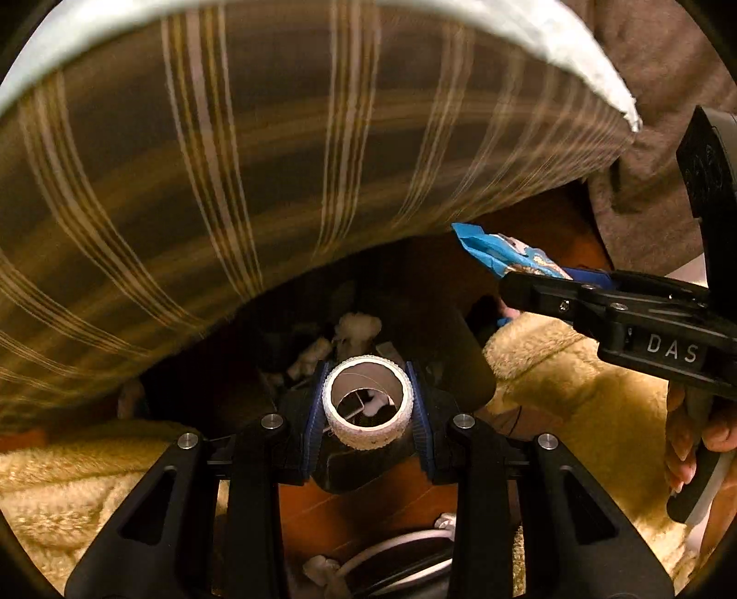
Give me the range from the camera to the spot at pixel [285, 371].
~37.8 centimeters
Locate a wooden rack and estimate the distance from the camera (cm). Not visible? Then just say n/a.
n/a
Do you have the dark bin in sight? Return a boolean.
true
